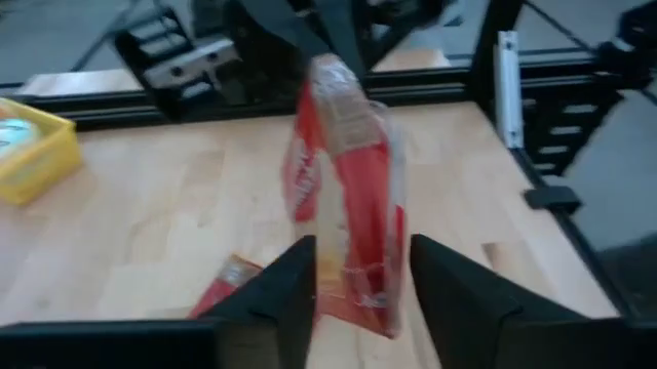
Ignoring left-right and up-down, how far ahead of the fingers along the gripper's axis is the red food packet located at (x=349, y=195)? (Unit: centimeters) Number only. 0.9
